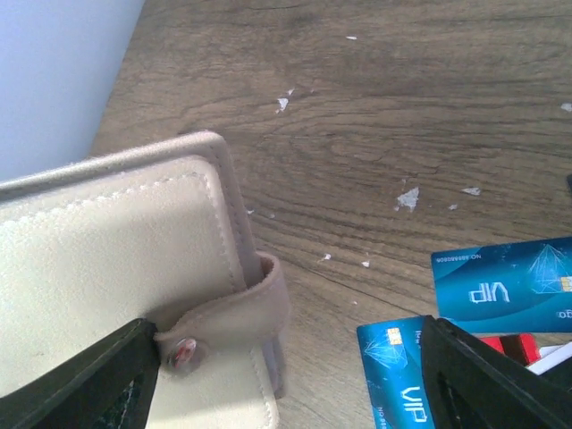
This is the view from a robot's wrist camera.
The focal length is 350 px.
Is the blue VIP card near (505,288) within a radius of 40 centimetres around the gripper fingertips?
yes

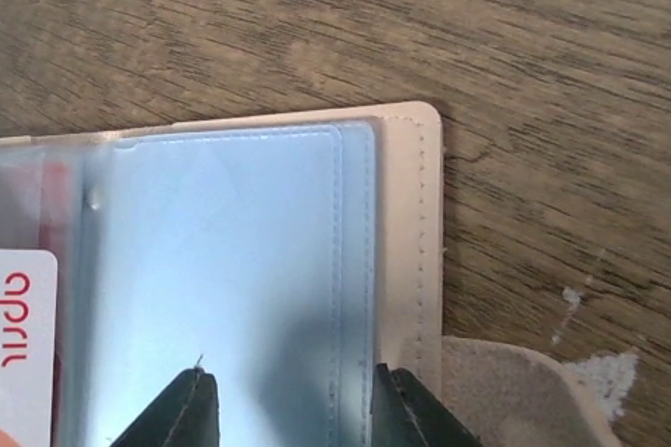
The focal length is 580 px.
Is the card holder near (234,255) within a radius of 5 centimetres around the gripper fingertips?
yes

